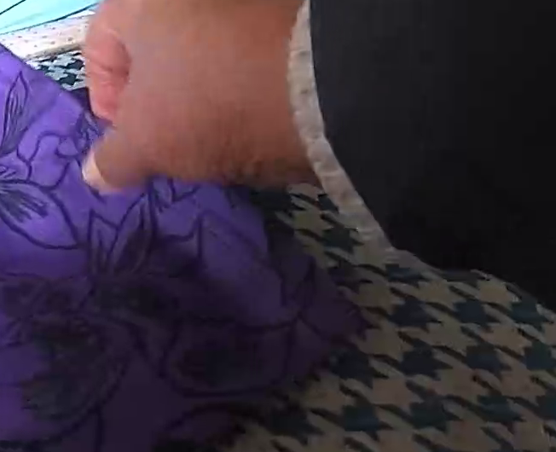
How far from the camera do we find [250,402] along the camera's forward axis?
0.677 ft

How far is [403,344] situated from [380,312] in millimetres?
17

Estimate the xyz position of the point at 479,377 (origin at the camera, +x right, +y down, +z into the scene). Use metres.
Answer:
(0.075, 0.052, 0.221)

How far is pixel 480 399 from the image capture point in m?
0.214

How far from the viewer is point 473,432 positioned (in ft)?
0.665

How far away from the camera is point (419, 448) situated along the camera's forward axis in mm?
198

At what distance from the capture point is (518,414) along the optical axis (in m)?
0.209

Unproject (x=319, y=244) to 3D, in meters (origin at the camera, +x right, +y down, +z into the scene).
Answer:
(0.018, 0.008, 0.275)

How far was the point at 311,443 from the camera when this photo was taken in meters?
0.199

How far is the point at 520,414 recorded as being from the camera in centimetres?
20.9

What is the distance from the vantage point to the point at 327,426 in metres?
0.205

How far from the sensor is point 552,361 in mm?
228

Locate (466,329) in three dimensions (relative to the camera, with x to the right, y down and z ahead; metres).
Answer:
(0.075, 0.038, 0.239)
